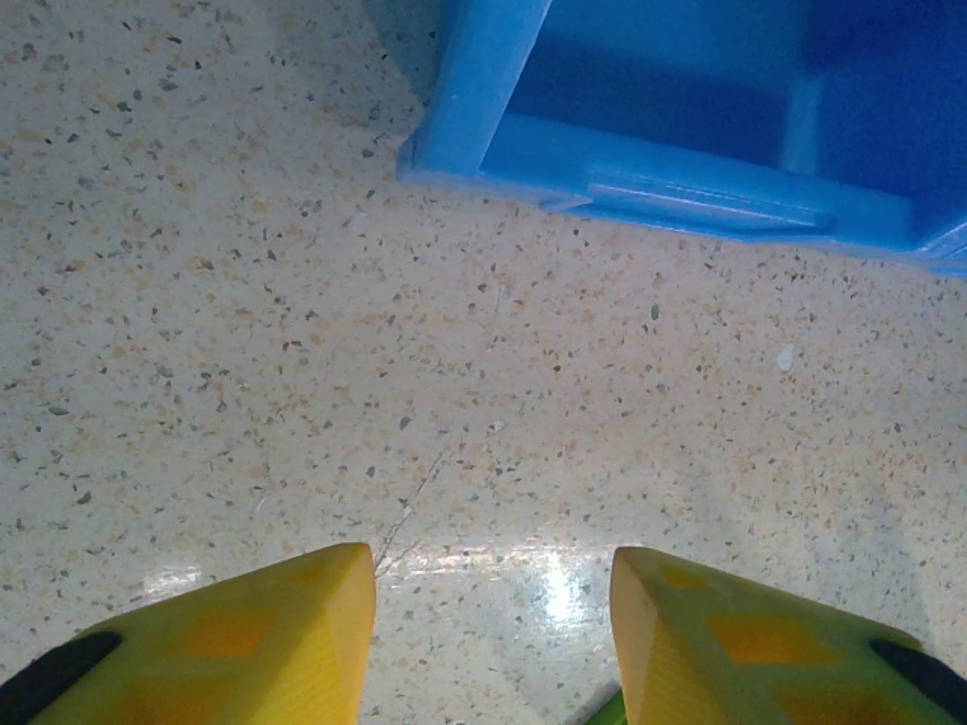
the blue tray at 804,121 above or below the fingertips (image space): Above.
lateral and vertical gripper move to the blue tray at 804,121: 4 inches right, 2 inches up.
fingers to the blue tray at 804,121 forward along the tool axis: 6 inches.
